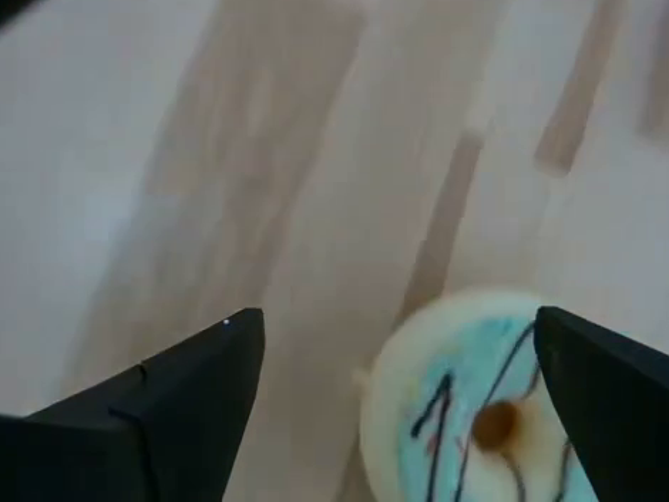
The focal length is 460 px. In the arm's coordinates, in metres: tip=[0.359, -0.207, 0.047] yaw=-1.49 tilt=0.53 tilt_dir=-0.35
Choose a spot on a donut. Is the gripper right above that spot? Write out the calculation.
Donut: pixel (473, 408)
Spot straight below the gripper: (361, 326)
Gap right in the image ≈ 0.026 m
Gap up in the image ≈ -0.023 m
Image right, in the arm's axes = (cos(yaw), sin(yaw)) = (cos(-1.49), sin(-1.49)) = (0.081, -0.997)
Image up, in the arm's axes = (-sin(yaw), cos(yaw)) = (0.997, 0.081)
Move = gap right * image right + gap up * image up = 0.026 * (0.081, -0.997) + (-0.023) * (0.997, 0.081) = (-0.021, -0.028) m
New position = tip + move = (0.359, -0.207) + (-0.021, -0.028) = (0.338, -0.235) m
Distance to move = sqrt((-0.021)^2 + (-0.028)^2) = 0.035 m
Lined up (within 0.02 m)? 0.035 >= 0.02, so no
